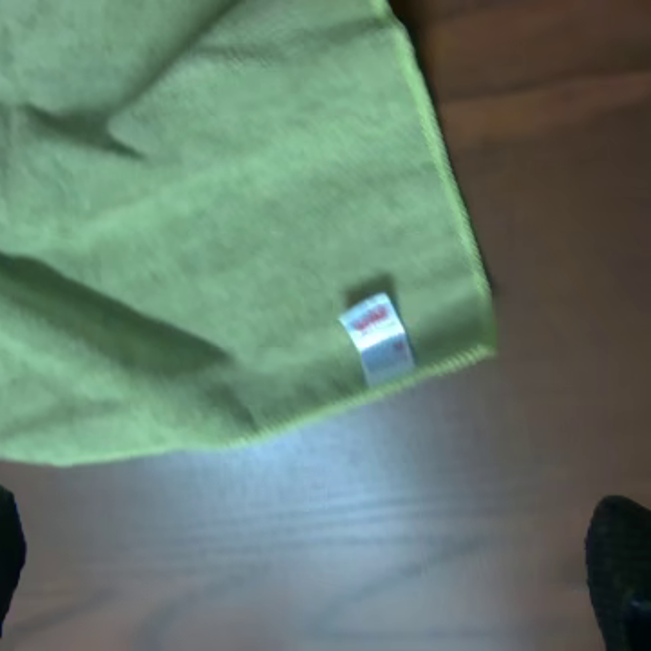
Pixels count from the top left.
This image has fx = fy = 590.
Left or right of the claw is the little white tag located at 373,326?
Right, as far as I can tell.
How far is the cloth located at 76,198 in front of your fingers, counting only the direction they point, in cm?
Something like 16.0 cm.
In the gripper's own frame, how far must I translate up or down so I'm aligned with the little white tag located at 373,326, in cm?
The gripper should go 3.0 cm down.
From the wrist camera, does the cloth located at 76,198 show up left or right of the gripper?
My answer: left.
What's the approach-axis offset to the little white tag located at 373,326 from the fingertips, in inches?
Close to 5.8 in.
